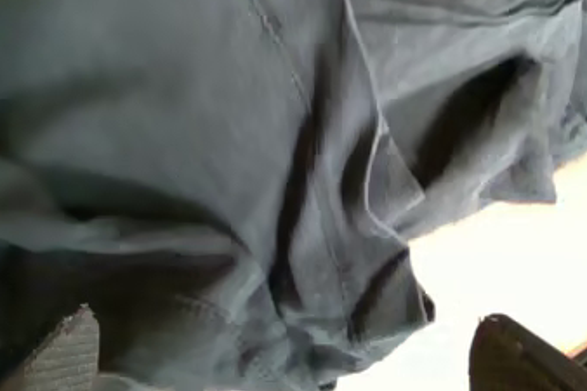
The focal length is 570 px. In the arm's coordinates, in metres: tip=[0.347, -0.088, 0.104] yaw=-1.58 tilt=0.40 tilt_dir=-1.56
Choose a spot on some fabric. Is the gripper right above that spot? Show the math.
Fabric: at (264, 65)
Spot straight below the gripper: (188, 162)
Error right in the image ≈ 0.023 m
Error up in the image ≈ 0.023 m
Image right, in the arm's axes = (cos(yaw), sin(yaw)) = (cos(-1.58), sin(-1.58)) = (-0.009, -1.000)
Image up, in the arm's axes = (-sin(yaw), cos(yaw)) = (1.000, -0.009)
Move = error right · image right + error up · image up = 0.023 · (-0.009, -1.000) + 0.023 · (1.000, -0.009) = (0.023, -0.023) m
Goal = tip + move = (0.347, -0.088) + (0.023, -0.023) = (0.370, -0.111) m
Length of the move = √(0.023² + (-0.023)²) = 0.033 m
Lined up (within 0.02 m)? 0.033 ≥ 0.02, so no
